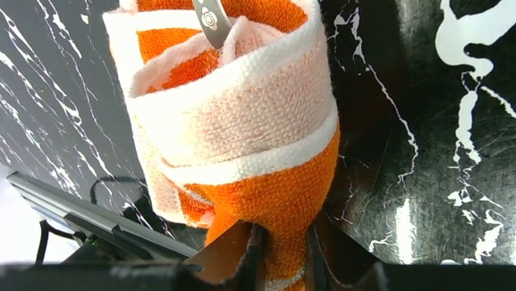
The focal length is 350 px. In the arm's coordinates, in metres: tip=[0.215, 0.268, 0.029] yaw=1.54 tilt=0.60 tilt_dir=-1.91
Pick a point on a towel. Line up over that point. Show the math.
Towel: pixel (235, 127)
Spot straight below the gripper: (311, 174)
Offset right in the picture ≈ 0.004 m
Offset up in the picture ≈ 0.058 m
Picture right, in the arm's axes = (cos(yaw), sin(yaw)) = (cos(1.54), sin(1.54)) = (0.031, 1.000)
Picture up, in the arm's axes = (-sin(yaw), cos(yaw)) = (-1.000, 0.031)
Move = offset right * picture right + offset up * picture up = 0.004 * (0.031, 1.000) + 0.058 * (-1.000, 0.031) = (-0.058, 0.006) m
New position = tip + move = (0.215, 0.268) + (-0.058, 0.006) = (0.157, 0.274) m
Length of the move = sqrt((-0.058)^2 + 0.006^2) = 0.058 m
Lined up before the move (within 0.02 m)? 0.058 >= 0.02, so no
